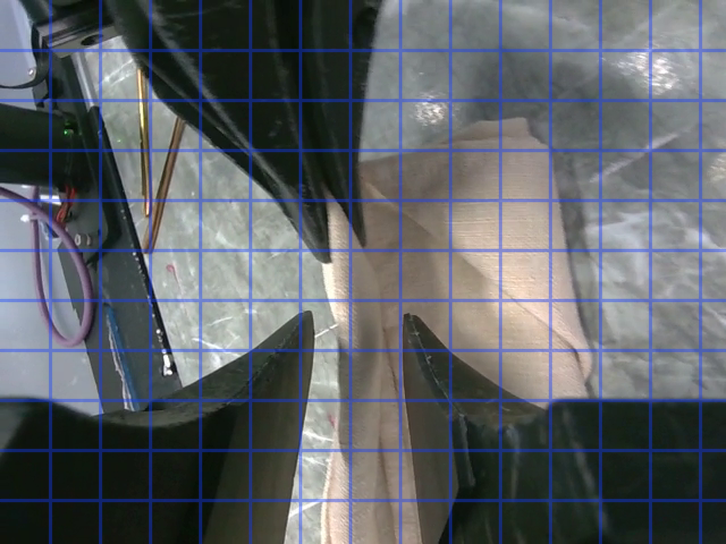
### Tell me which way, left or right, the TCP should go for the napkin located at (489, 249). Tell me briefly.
Should be right.

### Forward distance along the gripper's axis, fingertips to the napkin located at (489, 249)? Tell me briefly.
About 2 cm, forward only.

